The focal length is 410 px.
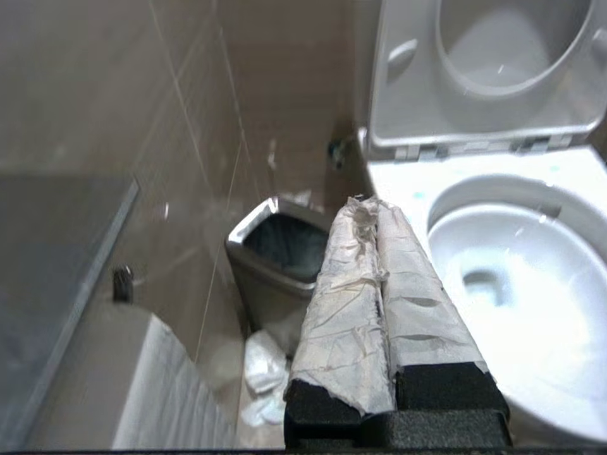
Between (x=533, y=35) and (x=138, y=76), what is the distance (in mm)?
567

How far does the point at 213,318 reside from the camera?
746 millimetres

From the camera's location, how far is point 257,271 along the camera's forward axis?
75.0 cm

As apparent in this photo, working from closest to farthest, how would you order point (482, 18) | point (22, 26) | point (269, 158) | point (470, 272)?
point (22, 26) < point (482, 18) < point (470, 272) < point (269, 158)

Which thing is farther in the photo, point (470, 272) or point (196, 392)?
point (470, 272)

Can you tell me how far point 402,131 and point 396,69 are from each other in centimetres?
10.4

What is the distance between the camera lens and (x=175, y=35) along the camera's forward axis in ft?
2.089

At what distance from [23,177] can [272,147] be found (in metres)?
0.883

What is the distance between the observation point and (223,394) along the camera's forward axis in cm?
76.3

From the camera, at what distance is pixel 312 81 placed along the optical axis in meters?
1.010

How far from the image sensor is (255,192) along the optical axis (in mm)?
1230

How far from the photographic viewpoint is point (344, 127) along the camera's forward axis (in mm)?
1092

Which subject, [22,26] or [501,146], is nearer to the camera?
[22,26]

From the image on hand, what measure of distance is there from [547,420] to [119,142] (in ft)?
1.721

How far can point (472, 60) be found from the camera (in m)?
0.625

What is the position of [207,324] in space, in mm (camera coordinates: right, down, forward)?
(-160, 164, 702)

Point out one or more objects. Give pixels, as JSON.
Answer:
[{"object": "steel bin", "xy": [270, 253]}]

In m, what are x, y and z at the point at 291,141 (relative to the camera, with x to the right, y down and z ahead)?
(-0.028, -0.233, 1.131)
